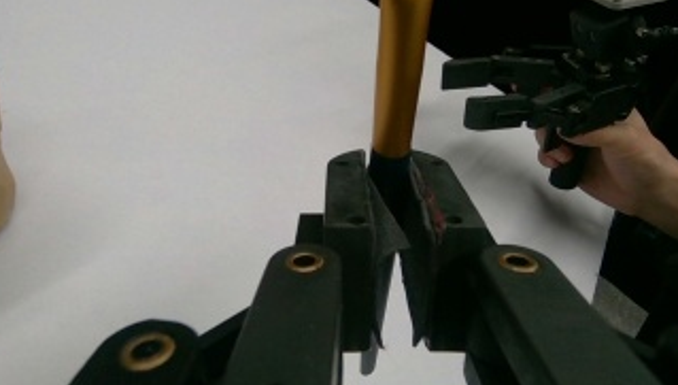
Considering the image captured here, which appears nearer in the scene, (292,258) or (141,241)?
(292,258)

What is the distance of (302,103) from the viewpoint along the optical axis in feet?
1.250

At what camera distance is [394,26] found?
0.261ft

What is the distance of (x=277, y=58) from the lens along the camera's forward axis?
41.2 cm

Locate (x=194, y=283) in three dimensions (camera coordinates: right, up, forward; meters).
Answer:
(-0.074, -0.047, 0.238)

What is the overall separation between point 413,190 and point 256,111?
0.275 m

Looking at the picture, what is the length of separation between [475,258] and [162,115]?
28.1 cm

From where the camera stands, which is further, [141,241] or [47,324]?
[141,241]

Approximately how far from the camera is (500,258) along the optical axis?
0.073 metres

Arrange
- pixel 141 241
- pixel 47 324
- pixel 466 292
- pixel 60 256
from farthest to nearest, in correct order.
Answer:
pixel 141 241, pixel 60 256, pixel 47 324, pixel 466 292

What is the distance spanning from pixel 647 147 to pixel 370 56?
0.268 m

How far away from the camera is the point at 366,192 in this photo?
9.1 centimetres

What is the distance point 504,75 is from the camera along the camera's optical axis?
366 millimetres

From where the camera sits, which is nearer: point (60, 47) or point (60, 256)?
point (60, 256)

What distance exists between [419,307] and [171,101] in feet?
0.933

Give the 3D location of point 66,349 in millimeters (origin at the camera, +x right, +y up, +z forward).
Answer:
(-114, -66, 196)

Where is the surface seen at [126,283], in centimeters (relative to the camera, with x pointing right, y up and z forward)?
(-10.3, -4.4, 22.5)

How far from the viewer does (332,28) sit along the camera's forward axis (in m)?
0.495

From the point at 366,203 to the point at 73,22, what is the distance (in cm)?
35.2

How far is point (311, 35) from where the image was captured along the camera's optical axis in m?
0.467

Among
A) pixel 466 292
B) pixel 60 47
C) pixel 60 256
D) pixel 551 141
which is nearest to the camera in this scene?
pixel 466 292

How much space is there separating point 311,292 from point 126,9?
1.286 feet

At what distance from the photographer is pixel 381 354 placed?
25.2cm
